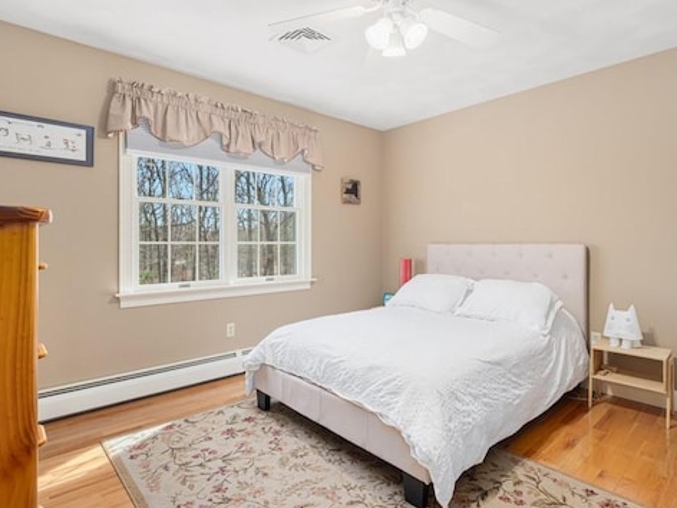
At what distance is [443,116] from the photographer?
3997 millimetres

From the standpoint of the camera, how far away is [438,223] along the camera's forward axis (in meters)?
4.09

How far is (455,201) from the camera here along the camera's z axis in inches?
155

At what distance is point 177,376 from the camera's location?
10.4 feet

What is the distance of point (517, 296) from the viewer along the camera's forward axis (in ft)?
9.33

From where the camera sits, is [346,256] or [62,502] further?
[346,256]

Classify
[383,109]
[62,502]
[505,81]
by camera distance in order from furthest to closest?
[383,109] > [505,81] > [62,502]

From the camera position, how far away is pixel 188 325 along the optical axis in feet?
10.7

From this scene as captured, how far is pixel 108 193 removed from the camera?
288cm

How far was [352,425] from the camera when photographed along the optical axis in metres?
2.03

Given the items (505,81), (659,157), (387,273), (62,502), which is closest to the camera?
(62,502)

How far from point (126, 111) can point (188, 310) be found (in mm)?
1539

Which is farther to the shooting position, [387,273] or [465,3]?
[387,273]

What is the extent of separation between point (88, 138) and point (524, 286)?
3.27 meters

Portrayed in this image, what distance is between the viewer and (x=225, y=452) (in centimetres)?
225

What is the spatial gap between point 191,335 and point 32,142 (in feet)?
5.53

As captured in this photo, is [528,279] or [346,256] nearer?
[528,279]

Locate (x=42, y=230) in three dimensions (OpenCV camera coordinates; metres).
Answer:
(-1.89, -0.15, 2.65)

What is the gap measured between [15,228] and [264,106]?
3.10 m

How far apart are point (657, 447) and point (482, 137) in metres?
2.70

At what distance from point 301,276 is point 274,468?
2.14 m

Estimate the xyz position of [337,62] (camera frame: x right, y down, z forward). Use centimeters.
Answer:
(0, -141, 290)

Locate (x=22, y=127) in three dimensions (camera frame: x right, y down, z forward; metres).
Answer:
(-1.95, -0.79, 2.55)
